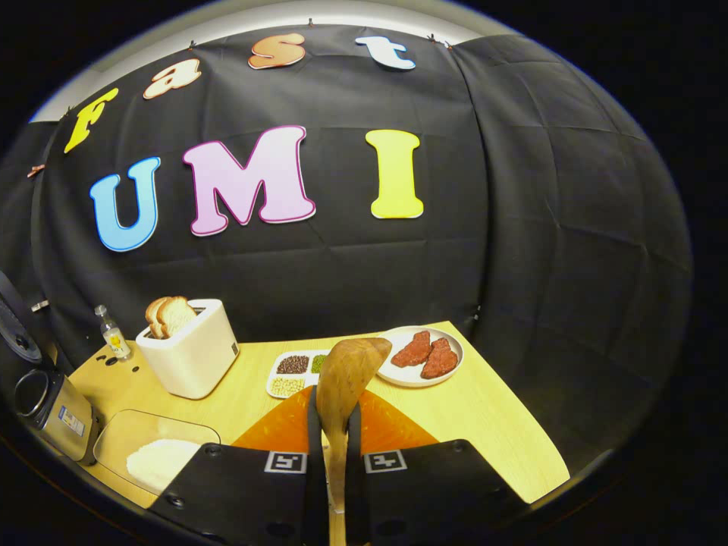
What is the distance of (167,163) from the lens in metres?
0.450

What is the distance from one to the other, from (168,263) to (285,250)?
0.362m

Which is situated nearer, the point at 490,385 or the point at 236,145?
the point at 490,385

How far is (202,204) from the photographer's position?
1.702 feet

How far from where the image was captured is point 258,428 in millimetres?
77

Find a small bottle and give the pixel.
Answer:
(112, 334)

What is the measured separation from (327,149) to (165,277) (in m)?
0.627

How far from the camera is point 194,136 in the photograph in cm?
45.2

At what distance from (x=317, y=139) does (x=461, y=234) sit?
53.1 cm

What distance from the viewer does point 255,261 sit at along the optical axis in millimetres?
595

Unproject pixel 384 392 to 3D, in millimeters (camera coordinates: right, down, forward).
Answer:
(42, 236, 377)

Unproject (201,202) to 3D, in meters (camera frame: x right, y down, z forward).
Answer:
(-0.427, -0.222, 0.515)

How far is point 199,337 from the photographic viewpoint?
369 millimetres

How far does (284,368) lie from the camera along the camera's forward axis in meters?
0.449

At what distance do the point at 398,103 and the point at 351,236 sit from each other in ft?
1.696

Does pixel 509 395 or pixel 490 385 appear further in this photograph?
pixel 490 385

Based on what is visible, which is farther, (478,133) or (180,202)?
(478,133)

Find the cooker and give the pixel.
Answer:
(54,409)

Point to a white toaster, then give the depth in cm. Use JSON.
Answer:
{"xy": [190, 353], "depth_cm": 33.2}

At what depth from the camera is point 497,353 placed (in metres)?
0.748
